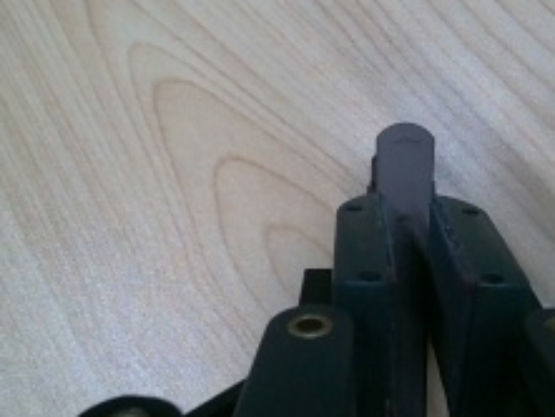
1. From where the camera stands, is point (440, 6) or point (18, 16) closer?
Point (440, 6)
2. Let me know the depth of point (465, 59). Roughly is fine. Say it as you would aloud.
Thirteen centimetres
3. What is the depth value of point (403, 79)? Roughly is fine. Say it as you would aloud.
Thirteen centimetres
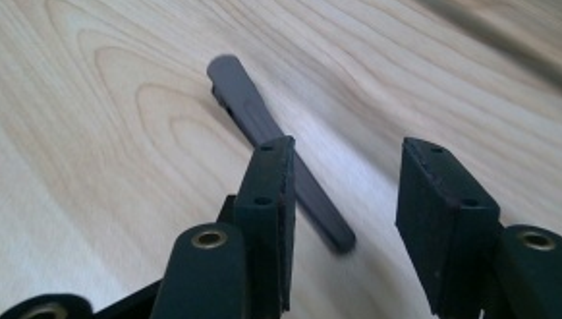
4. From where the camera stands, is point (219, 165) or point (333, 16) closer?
Point (219, 165)
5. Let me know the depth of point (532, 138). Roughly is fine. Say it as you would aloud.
Thirteen centimetres
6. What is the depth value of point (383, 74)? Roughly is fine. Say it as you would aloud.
Fifteen centimetres
